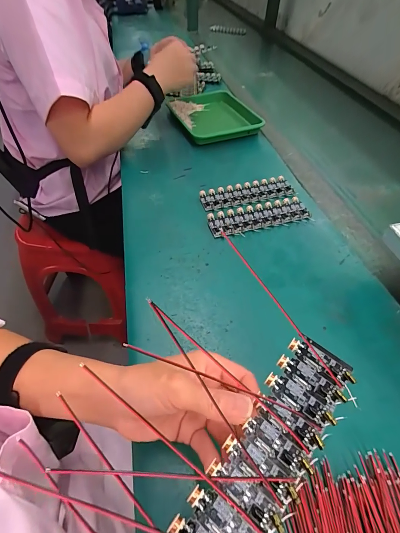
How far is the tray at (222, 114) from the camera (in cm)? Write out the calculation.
Edges: (167, 102), (265, 123)
Real span ~ 22.8 cm
Span in the image = sqrt((265 - 167)**2 + (123 - 102)**2) = 100 px
Focal length ~ 280 px
Distance from the camera = focal length * real span / span in the image = 280 * 22.8 / 100 = 63.8 cm
